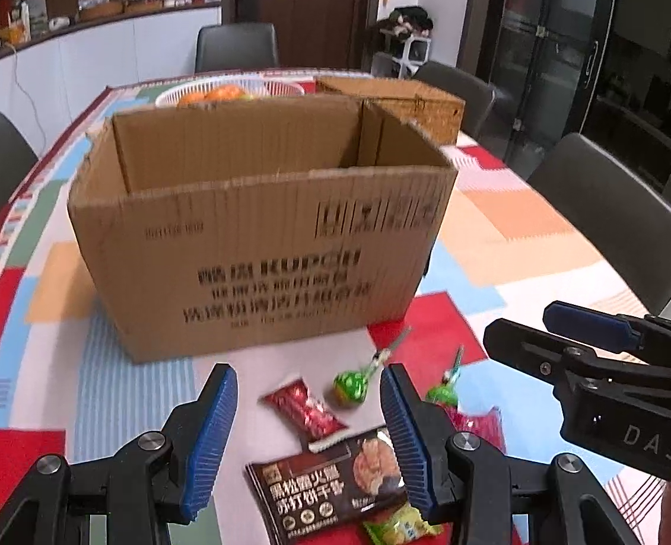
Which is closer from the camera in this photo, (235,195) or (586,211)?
(235,195)

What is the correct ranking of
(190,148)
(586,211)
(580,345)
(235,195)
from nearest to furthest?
(580,345)
(235,195)
(190,148)
(586,211)

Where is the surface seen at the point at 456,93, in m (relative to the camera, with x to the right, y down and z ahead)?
(0.310, -0.448, 0.803)

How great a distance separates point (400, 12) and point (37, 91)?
81.54 inches

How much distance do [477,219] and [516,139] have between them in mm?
1477

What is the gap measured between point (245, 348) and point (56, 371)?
167 millimetres

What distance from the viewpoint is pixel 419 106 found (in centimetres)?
56.6

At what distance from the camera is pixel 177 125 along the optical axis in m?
0.266

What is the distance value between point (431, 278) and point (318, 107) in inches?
7.79

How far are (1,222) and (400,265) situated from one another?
1.722 feet

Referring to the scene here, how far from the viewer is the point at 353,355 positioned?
0.929 feet

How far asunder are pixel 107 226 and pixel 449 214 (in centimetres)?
40.5

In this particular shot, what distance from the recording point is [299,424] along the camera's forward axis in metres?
0.223

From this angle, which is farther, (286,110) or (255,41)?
(255,41)

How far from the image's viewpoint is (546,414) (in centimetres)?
25.3

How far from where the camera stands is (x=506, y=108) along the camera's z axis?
5.304 ft

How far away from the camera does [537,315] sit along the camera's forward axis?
0.339 meters

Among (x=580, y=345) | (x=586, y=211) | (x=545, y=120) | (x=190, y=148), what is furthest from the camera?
(x=545, y=120)

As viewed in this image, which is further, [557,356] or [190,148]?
[190,148]

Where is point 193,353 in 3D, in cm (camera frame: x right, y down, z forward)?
(-10.7, 6.1, 25.7)

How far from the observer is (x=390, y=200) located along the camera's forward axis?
0.209 meters

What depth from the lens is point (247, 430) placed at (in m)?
0.226

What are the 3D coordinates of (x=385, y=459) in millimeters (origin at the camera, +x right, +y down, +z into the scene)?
(33, 117, 207)
